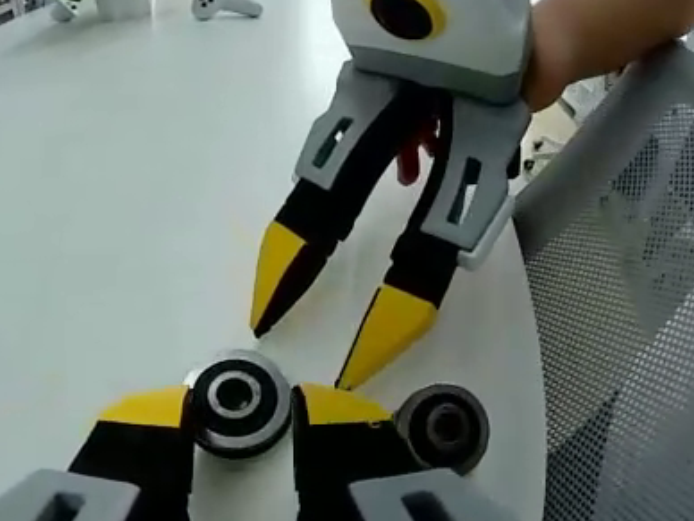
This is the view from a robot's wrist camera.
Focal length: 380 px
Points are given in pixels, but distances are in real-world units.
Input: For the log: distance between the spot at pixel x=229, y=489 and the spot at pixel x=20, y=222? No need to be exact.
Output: approximately 206 millimetres
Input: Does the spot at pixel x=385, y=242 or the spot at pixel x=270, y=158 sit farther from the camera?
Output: the spot at pixel x=270, y=158
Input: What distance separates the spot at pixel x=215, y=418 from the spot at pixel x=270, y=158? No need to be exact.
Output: approximately 191 millimetres
